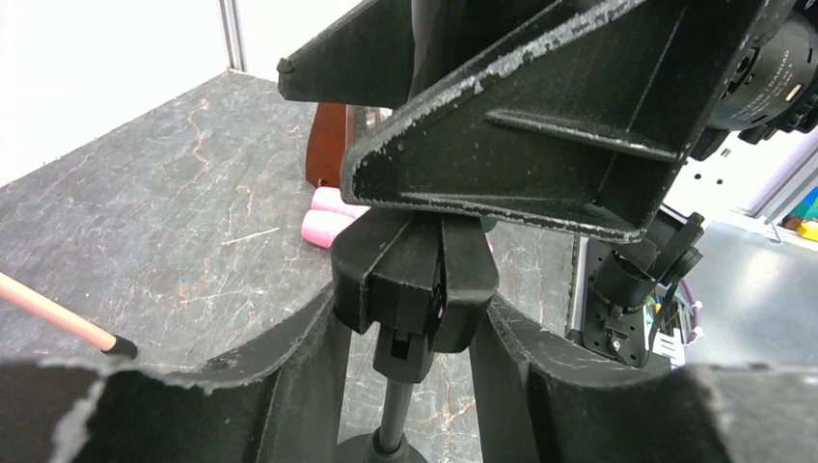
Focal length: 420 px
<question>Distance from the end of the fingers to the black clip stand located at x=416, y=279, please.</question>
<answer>54 mm.</answer>
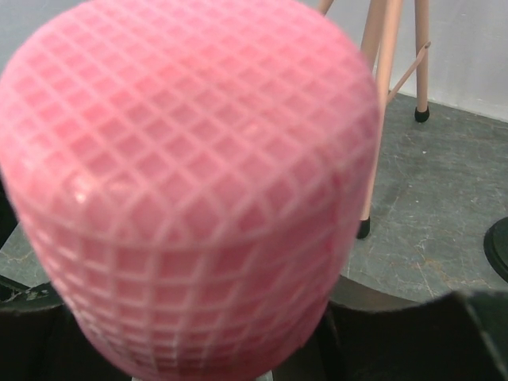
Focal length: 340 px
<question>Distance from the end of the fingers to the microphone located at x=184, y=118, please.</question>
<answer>102 mm.</answer>
